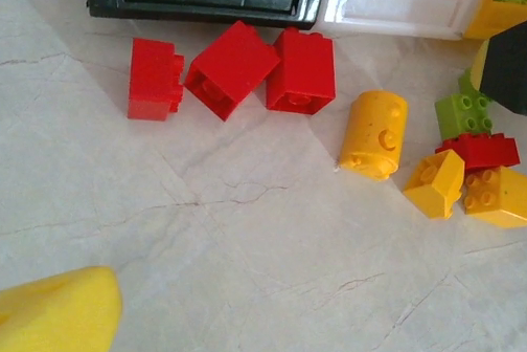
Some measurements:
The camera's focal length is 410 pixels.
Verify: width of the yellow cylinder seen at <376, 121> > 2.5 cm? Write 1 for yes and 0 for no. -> 1
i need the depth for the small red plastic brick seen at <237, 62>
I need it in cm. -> 21.6 cm
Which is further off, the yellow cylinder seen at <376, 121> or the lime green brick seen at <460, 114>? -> The lime green brick
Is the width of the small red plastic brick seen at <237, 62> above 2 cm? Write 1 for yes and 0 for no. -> 1
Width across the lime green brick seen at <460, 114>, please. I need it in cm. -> 3.6 cm
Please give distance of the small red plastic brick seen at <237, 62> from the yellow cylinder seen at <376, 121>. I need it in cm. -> 9.1 cm
